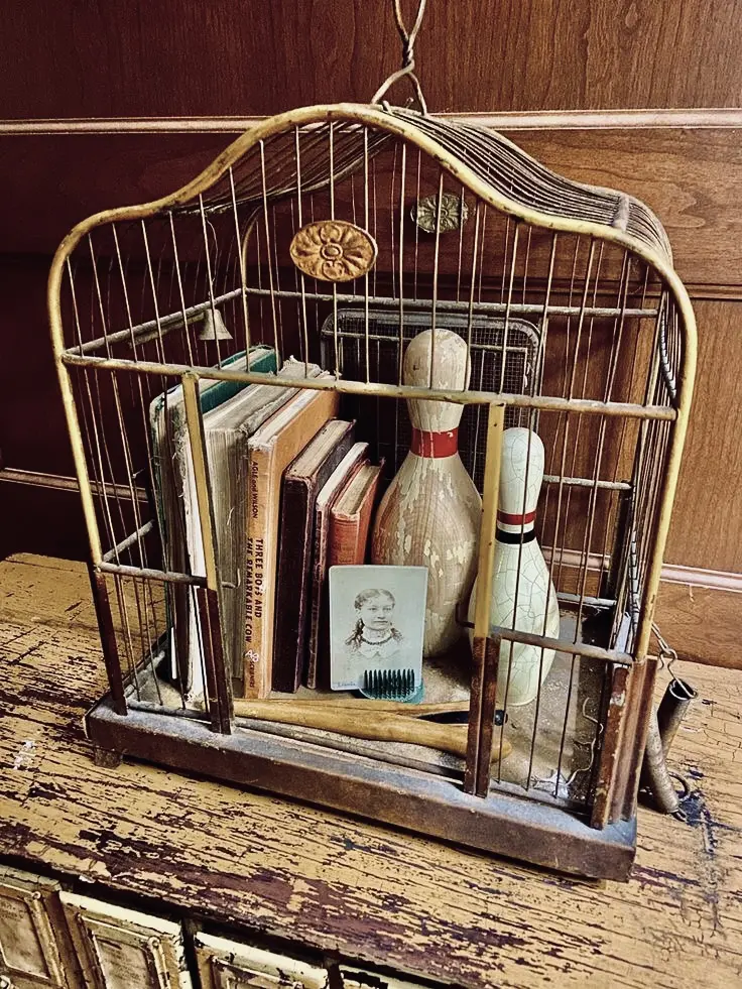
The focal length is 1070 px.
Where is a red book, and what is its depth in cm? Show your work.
Location: (300, 546)
Edges: (278, 690), (331, 419)
Apparent size = √((331 - 278)² + (690 - 419)²) = 276 px
Actual size ≈ 19.8 cm
Depth = focal length × actual size / apparent size = 1070 × 19.8 / 276 = 76.8 cm
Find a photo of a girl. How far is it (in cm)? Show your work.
Location: (375, 621)
Edges: (351, 690), (394, 567)
Apparent size = √((394 - 351)² + (690 - 567)²) = 130 px
Actual size ≈ 9.3 cm
Depth = focal length × actual size / apparent size = 1070 × 9.3 / 130 = 76.5 cm
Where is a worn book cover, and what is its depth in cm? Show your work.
Location: (176, 507)
Edges: (170, 673), (222, 362)
Apparent size = √((222 - 170)² + (673 - 362)²) = 315 px
Actual size ≈ 22.5 cm
Depth = focal length × actual size / apparent size = 1070 × 22.5 / 315 = 76.4 cm
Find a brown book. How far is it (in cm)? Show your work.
Location: (264, 520)
Edges: (246, 696), (322, 375)
Apparent size = √((322 - 246)² + (696 - 375)²) = 330 px
Actual size ≈ 23.2 cm
Depth = focal length × actual size / apparent size = 1070 × 23.2 / 330 = 75.2 cm
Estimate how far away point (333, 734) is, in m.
0.76
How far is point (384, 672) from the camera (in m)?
0.79
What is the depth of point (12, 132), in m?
0.93
